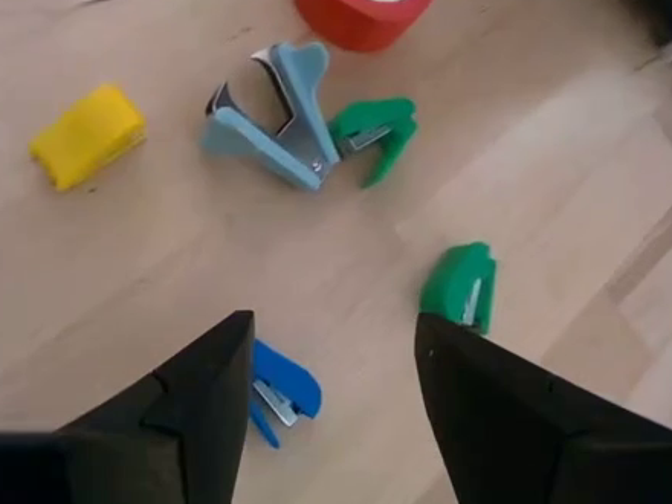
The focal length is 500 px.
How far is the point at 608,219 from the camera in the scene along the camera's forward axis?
27.6 cm

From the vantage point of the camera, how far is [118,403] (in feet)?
0.210

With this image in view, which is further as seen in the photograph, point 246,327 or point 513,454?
point 246,327

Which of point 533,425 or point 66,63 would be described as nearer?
point 533,425

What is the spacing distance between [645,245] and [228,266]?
23.1 cm

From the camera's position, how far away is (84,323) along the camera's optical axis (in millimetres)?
166

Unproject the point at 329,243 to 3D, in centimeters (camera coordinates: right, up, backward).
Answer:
(-0.3, 0.4, -20.8)

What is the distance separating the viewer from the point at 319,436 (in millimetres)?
193

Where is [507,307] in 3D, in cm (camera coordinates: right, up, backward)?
(8.0, -2.6, -24.0)

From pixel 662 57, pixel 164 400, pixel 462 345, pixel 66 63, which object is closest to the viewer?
pixel 164 400

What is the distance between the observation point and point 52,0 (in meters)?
0.178

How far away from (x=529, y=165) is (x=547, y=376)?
0.203 metres

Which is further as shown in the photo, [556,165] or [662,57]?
[662,57]

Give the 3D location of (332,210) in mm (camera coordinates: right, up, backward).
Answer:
(-2, 18, -212)

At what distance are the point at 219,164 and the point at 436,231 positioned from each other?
10.2cm

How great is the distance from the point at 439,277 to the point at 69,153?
0.502ft

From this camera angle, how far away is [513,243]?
0.814 feet

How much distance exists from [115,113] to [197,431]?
13.0cm

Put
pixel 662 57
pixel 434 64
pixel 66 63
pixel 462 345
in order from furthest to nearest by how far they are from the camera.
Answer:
1. pixel 662 57
2. pixel 434 64
3. pixel 66 63
4. pixel 462 345

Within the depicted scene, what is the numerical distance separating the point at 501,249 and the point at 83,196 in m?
0.186

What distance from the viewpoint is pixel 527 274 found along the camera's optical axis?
0.248 m

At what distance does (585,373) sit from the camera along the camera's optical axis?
0.253m

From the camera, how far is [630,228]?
282 millimetres
